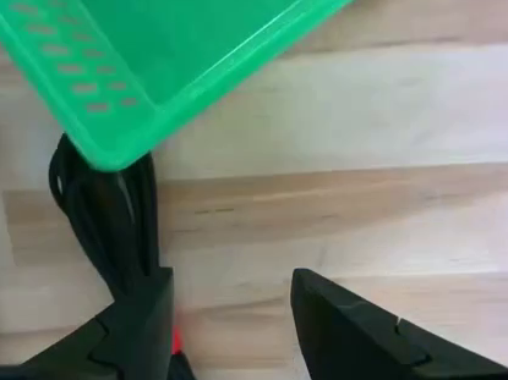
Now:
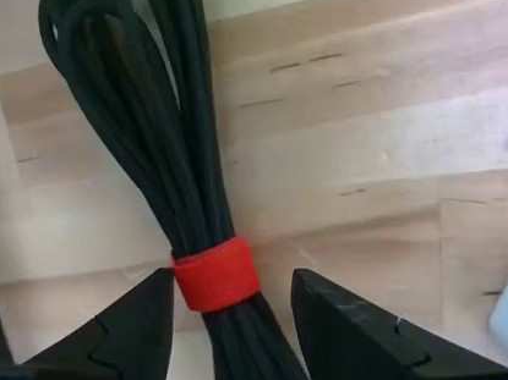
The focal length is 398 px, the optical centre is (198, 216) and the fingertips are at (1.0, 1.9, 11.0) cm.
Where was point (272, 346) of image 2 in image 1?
out of view
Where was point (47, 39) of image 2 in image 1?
[52, 185]
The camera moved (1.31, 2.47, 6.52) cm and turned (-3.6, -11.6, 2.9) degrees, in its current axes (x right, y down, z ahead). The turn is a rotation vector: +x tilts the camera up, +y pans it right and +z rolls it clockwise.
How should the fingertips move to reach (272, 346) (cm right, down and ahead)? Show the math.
In image 1: out of view, so can't triangulate
Depth ≈ 10.7 cm
Right of the camera = (x - centre x) · depth / focal length = (272 - 198) · 10.7 / 398 = 2.0 cm
Down from the camera = (y - centre y) · depth / focal length = (346 - 216) · 10.7 / 398 = 3.5 cm
From the fingertips = (right, down, depth) - fingertips = (2.0, 3.5, 10.7) - (1.0, 1.9, 11.0) = (1.0, 1.6, -0.3) cm
If I closed now, would that point be between the fingertips? maybe
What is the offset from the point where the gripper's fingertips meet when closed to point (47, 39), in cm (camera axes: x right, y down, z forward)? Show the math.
In image 1: (52, 185)
Lens distortion: small
Corrected for the turn = (52, 185) rotated by (3.6, 11.6, -2.9) degrees = (136, 167)
Shift in y = 167 - 39 = 128 px
Pixels from centre = 167 - 216 = -49 px
Depth = (focal length · move down - pixels from centre · move ahead) / shift = (398 · 2.47 - (-49) · 6.52) / 128 = (983.06 - (-319.48)) / 128 = 1302.54 / 128 = 10.2 cm
Right of the camera = (x - centre x) · depth / focal length = (47 - 198) · 10.2 / 398 = -3.9 cm
Down from the camera = (y - centre y) · depth / focal length = (39 - 216) · 10.2 / 398 = -4.5 cm
From the fingertips = (right, down, depth) - fingertips = (-3.9, -4.5, 10.2) - (1.0, 1.9, 11.0) = (-4.9, -6.4, -0.8) cm
If I closed now, would that point be between the fingertips? no
